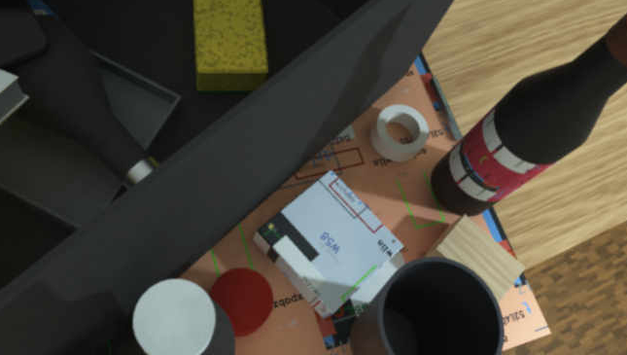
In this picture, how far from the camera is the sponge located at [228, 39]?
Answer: Around 48.6 cm
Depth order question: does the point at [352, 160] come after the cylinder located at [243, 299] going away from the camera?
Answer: Yes
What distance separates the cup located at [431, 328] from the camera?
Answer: Around 43.9 cm
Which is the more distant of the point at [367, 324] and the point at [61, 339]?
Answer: The point at [367, 324]
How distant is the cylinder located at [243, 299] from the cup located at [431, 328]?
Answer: Around 14.5 cm
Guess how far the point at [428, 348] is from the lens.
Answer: Around 44.0 cm
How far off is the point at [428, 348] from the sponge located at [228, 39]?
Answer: Around 29.9 cm
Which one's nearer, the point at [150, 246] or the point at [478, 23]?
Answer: The point at [150, 246]
